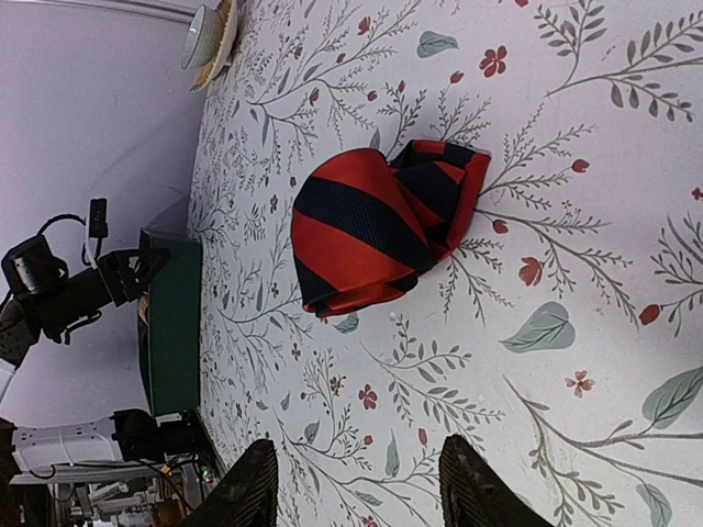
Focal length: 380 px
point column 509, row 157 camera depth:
15.0 cm.
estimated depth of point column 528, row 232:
14.3 cm.
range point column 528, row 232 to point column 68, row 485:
123.1 cm.
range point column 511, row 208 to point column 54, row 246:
75.9 cm.
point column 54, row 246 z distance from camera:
55.9 cm.
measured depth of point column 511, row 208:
15.0 cm.
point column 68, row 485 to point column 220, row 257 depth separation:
24.5 cm.
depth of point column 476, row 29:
16.0 cm.
